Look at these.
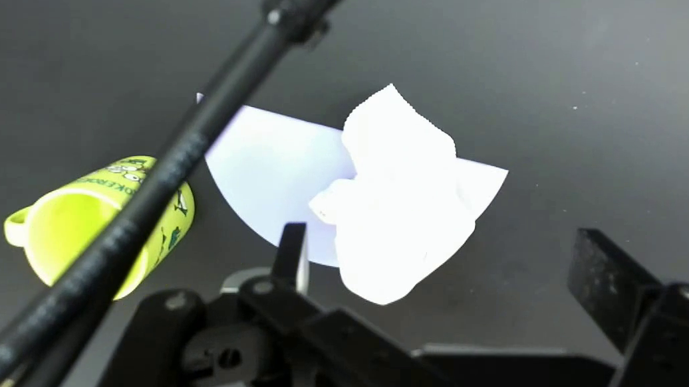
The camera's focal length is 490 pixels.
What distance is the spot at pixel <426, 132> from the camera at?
38.6 cm
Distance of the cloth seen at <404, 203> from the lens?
37.6 cm
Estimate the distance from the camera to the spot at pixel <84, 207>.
38.2 cm
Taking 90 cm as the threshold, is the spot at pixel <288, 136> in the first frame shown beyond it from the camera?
Nope
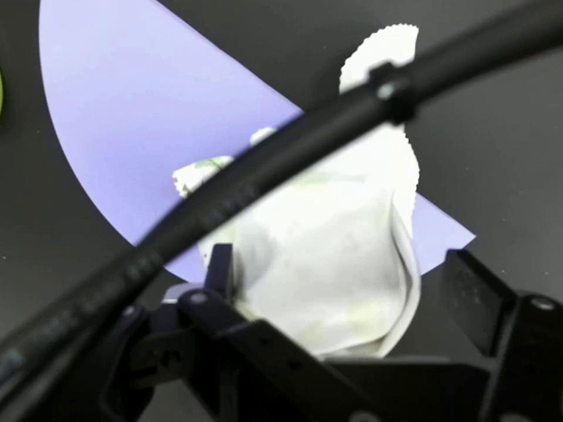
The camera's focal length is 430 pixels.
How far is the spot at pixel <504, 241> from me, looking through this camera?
24.0 cm
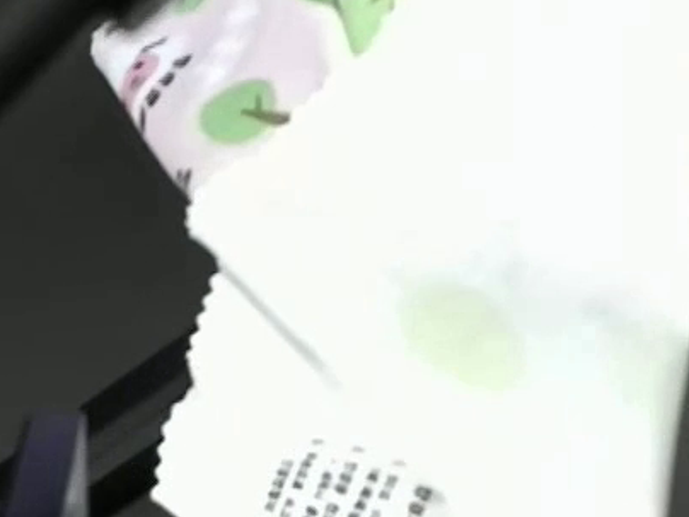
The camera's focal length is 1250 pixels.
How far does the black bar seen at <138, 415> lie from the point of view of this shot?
22.4 cm
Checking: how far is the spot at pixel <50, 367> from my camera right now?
46.2 cm
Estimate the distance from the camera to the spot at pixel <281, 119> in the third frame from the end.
39.6 cm
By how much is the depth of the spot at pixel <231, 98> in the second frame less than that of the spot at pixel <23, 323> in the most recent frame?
23.4 cm
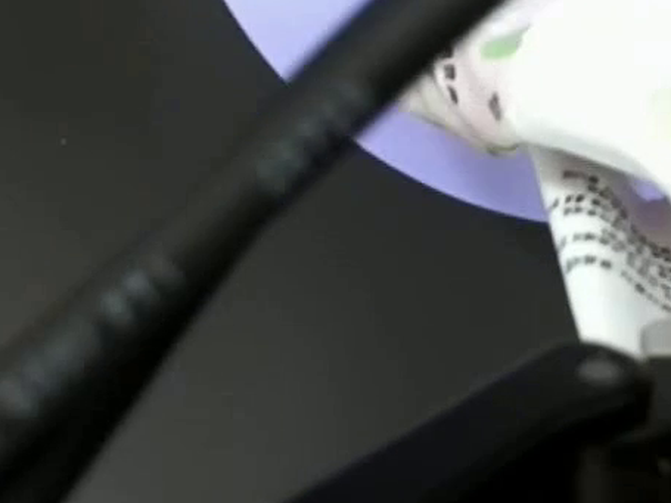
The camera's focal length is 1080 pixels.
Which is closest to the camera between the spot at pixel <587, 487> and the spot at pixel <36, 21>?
The spot at pixel <587, 487>
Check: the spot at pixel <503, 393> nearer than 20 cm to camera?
Yep
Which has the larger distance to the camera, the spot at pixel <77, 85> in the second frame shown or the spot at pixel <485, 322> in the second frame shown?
The spot at pixel <77, 85> in the second frame shown
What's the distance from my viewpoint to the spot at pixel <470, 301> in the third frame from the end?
14.4 cm
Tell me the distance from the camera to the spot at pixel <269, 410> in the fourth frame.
38.4 cm
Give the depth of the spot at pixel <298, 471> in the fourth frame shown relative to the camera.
38.9 cm
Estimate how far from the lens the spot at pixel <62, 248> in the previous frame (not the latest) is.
44.6 cm
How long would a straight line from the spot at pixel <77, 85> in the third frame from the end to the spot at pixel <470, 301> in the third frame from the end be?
21.1 cm
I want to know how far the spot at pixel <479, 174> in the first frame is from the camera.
39.8 cm
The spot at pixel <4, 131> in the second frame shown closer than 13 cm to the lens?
Nope
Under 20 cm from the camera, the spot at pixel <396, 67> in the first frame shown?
Nope
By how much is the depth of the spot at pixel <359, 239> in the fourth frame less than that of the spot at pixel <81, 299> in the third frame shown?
10.0 cm
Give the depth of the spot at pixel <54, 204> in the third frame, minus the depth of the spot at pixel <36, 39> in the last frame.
7.5 cm
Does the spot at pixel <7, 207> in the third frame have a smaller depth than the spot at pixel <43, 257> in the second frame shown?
Nope
